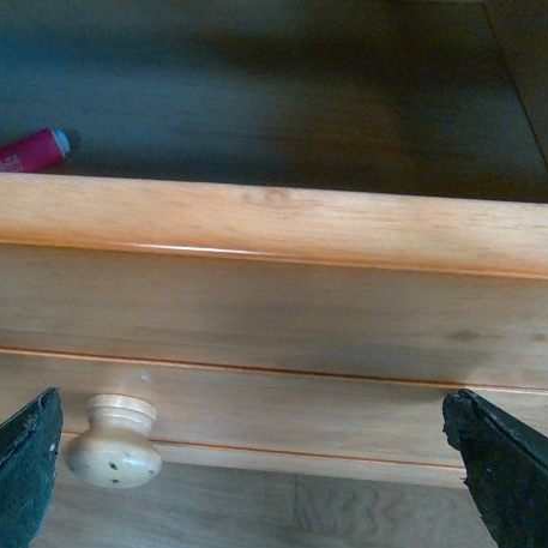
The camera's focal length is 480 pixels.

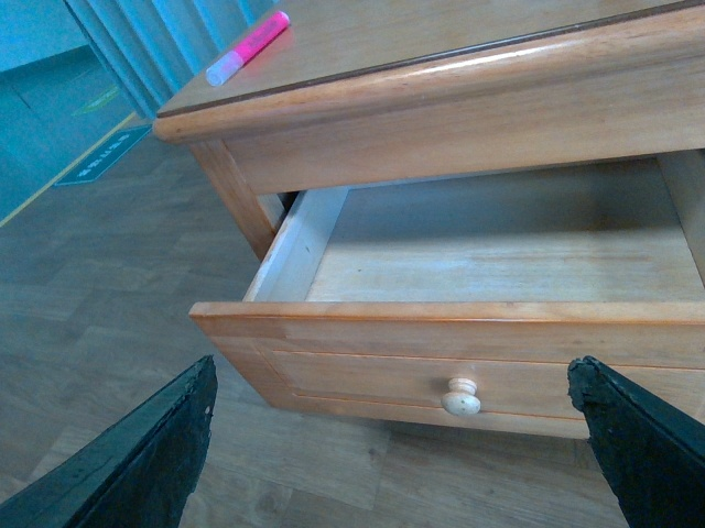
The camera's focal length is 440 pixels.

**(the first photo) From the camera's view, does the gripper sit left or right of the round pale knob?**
Right

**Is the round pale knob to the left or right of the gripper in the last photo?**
Right

